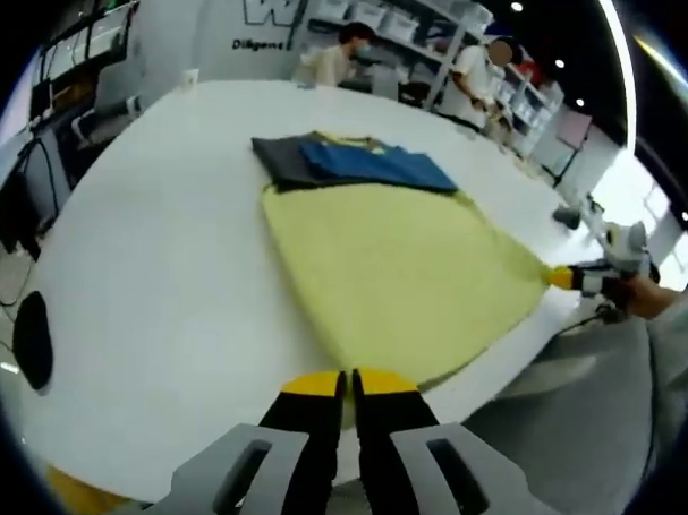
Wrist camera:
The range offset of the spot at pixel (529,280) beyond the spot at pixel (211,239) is 7.1 cm.
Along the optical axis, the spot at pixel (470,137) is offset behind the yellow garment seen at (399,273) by 78.6 cm.
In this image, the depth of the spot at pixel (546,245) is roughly 46.1 cm.
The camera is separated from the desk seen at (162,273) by 17.5 cm.
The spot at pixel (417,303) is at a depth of 20.9 cm.
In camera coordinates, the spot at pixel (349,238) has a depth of 24.5 cm.
